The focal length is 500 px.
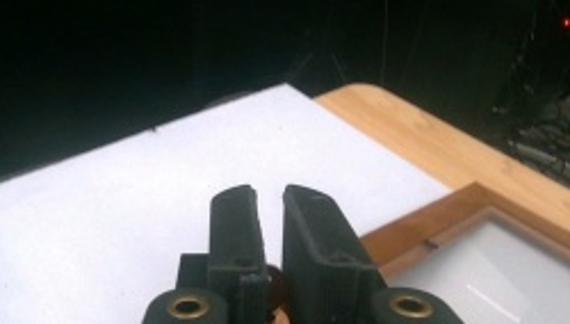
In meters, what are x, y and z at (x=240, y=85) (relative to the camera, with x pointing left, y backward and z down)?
(0.132, -1.432, -0.217)

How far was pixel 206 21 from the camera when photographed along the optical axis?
124.5 centimetres

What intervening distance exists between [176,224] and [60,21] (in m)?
0.906

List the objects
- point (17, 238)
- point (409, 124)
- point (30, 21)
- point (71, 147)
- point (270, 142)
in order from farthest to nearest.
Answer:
point (71, 147) → point (30, 21) → point (409, 124) → point (270, 142) → point (17, 238)

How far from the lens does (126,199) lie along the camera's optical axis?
11.15 inches

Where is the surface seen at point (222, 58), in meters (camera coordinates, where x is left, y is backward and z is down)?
(0.172, -1.336, -0.276)

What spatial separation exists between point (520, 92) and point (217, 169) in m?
1.611

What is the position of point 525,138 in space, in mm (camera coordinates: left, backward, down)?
(-816, -1847, -77)

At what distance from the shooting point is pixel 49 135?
1113 millimetres

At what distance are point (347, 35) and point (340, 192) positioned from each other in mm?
1196

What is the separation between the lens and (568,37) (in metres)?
1.890

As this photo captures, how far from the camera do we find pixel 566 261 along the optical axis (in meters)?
0.288

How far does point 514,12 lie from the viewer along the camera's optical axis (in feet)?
4.417

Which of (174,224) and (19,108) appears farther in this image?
(19,108)

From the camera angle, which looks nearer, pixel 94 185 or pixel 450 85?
pixel 94 185

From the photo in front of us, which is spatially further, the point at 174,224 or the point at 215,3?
the point at 215,3

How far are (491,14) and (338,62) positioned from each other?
389mm

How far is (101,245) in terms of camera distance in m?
0.251

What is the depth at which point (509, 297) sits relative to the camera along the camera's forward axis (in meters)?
0.262

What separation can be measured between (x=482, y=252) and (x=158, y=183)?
0.623ft

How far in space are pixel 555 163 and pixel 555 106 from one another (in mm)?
449

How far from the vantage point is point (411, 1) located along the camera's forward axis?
4.214ft

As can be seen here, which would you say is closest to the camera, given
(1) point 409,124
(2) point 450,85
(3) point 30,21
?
(1) point 409,124
